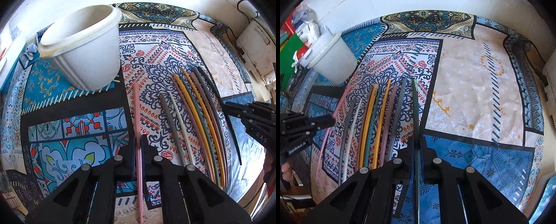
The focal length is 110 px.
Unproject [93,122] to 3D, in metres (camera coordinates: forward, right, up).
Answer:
(0.129, -0.059, -0.016)

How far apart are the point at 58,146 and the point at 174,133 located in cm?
16.7

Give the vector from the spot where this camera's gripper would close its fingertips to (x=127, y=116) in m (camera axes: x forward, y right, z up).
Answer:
(0.005, -0.014, 0.028)

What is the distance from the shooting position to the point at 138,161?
11.6 centimetres

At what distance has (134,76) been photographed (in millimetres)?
151

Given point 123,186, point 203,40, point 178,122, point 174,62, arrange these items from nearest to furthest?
point 123,186
point 178,122
point 174,62
point 203,40

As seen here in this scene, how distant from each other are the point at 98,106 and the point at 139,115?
0.06 metres

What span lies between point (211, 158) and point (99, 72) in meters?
0.20

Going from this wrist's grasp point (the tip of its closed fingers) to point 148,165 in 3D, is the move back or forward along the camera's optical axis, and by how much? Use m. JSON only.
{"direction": "back", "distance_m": 0.060}

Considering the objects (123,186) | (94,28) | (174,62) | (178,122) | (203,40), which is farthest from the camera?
(203,40)

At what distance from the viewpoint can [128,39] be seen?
0.17 m

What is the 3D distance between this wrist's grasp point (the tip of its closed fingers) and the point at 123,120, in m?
0.03

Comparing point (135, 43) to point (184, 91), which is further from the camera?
point (135, 43)

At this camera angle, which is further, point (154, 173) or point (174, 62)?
point (174, 62)

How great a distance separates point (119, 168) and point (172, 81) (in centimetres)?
14.1

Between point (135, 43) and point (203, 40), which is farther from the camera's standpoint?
point (203, 40)

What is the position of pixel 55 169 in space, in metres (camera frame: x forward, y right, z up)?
(0.104, -0.124, -0.088)

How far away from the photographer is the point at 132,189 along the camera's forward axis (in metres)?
0.11

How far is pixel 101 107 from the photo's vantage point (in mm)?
136

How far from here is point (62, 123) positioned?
0.12 m

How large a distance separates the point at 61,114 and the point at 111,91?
8.5 centimetres

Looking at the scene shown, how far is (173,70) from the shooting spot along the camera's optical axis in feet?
0.53

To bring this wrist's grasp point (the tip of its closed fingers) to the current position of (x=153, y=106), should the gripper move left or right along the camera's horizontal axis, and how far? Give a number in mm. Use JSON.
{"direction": "right", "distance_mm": 20}

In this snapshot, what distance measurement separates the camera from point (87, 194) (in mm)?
45

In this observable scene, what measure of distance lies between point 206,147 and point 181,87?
0.10 m

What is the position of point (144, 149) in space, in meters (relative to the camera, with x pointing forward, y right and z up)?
(0.089, 0.006, -0.033)

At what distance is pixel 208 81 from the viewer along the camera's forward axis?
16.3cm
